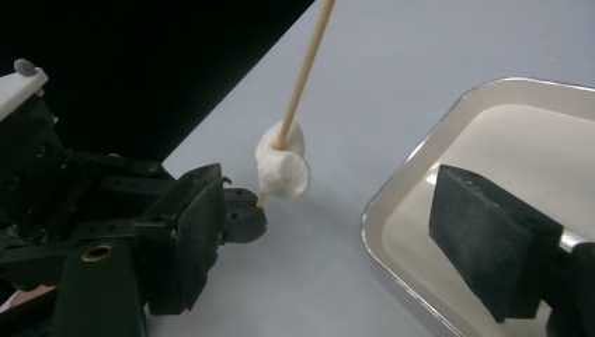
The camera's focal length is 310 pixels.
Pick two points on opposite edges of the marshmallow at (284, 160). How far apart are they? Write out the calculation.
Real size ≈ 2.1 cm
Edge pixels: (256, 164), (302, 158)
Size in the image = √((302 - 256)² + (164 - 158)²) = 46 px
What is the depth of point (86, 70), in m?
0.726
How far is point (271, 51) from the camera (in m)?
0.461
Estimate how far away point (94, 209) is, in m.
0.168
